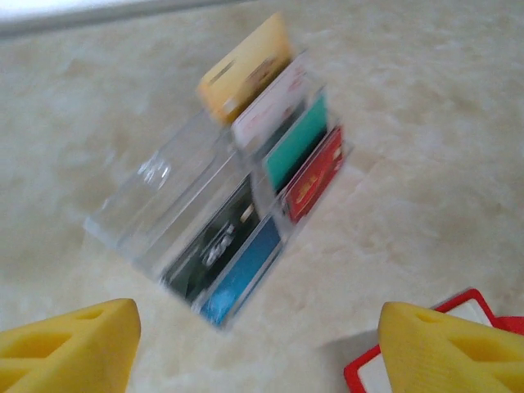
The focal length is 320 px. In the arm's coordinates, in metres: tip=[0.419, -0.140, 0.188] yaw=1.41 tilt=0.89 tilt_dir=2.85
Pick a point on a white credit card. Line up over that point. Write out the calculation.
White credit card: pixel (282, 96)
Where the gripper would land: (221, 334)
Error right in the picture ≈ 0.031 m
Error up in the picture ≈ 0.163 m
Picture right, in the arm's axes = (cos(yaw), sin(yaw)) = (cos(1.41), sin(1.41)) = (0.160, 0.987)
Picture up, in the arm's axes = (-sin(yaw), cos(yaw)) = (-0.987, 0.160)
Move = error right × picture right + error up × picture up = 0.031 × (0.160, 0.987) + 0.163 × (-0.987, 0.160) = (-0.156, 0.057) m
Target = tip + move = (0.419, -0.140) + (-0.156, 0.057) = (0.263, -0.083) m
Length of the move = √((-0.156)² + 0.057²) = 0.166 m
Lined up already (within 0.02 m)? 0.166 ≥ 0.02, so no
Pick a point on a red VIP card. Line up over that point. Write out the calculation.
Red VIP card: pixel (317, 172)
Where the gripper would land: (221, 334)
Error right in the picture ≈ 0.071 m
Error up in the picture ≈ 0.126 m
Picture right, in the arm's axes = (cos(yaw), sin(yaw)) = (cos(1.41), sin(1.41)) = (0.160, 0.987)
Picture up, in the arm's axes = (-sin(yaw), cos(yaw)) = (-0.987, 0.160)
Move = error right × picture right + error up × picture up = 0.071 × (0.160, 0.987) + 0.126 × (-0.987, 0.160) = (-0.113, 0.090) m
Target = tip + move = (0.419, -0.140) + (-0.113, 0.090) = (0.306, -0.050) m
Length of the move = √((-0.113)² + 0.090²) = 0.144 m
Lined up already (within 0.02 m)? 0.144 ≥ 0.02, so no
